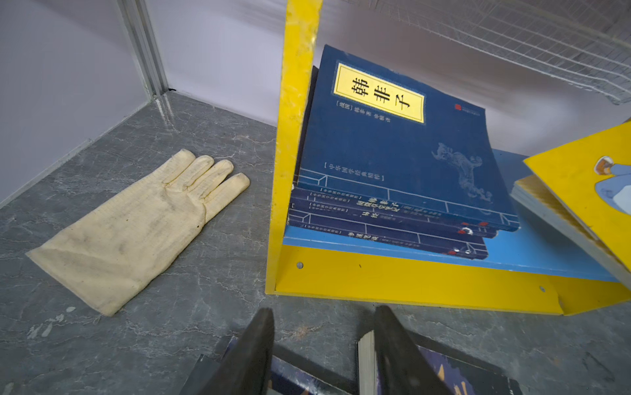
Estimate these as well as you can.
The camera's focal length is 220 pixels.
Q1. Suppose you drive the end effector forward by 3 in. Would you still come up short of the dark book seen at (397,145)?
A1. Yep

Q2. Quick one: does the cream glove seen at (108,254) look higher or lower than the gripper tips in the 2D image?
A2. Higher

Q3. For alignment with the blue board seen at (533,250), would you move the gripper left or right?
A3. right

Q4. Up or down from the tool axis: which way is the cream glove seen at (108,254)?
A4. down

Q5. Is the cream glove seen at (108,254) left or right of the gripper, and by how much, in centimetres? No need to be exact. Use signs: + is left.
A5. 26

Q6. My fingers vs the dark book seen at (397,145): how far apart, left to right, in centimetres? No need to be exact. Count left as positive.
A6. -7

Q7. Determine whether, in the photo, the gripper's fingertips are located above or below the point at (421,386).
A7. Above

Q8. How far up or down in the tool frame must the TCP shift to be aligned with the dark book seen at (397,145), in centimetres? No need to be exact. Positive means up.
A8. 4

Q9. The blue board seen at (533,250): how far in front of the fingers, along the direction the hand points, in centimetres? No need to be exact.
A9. 13

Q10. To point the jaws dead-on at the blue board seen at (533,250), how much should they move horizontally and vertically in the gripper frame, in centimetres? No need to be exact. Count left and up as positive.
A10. [-25, -8]

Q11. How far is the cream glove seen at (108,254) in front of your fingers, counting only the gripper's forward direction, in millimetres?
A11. 158

